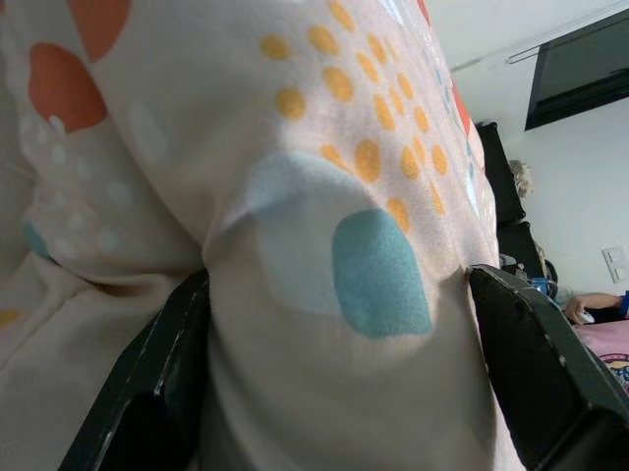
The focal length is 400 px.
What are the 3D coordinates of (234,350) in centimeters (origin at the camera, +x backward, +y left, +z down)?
(-7.8, 1.6, 2.2)

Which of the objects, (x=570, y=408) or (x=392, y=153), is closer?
(x=570, y=408)

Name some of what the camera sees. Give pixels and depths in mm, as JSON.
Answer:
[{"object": "pillow", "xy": [324, 196], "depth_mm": 74}]

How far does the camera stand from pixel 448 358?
8.4cm

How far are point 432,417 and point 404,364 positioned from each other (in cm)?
1.3

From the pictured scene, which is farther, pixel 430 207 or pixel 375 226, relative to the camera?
pixel 430 207

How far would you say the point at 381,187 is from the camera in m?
0.086

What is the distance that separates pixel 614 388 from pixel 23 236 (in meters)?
0.127

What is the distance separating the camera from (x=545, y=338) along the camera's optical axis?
74 millimetres

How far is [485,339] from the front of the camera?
9.5 cm

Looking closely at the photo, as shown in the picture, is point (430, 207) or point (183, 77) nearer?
point (183, 77)

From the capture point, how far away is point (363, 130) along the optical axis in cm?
8.4

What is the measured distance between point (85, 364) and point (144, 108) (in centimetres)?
5.6

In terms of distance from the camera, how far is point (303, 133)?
0.075 meters

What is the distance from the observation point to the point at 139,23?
76 mm

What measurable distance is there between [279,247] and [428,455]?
1.89 inches

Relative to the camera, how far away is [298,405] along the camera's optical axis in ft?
0.241

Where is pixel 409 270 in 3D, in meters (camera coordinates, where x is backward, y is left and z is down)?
(-0.080, -0.018, 0.007)
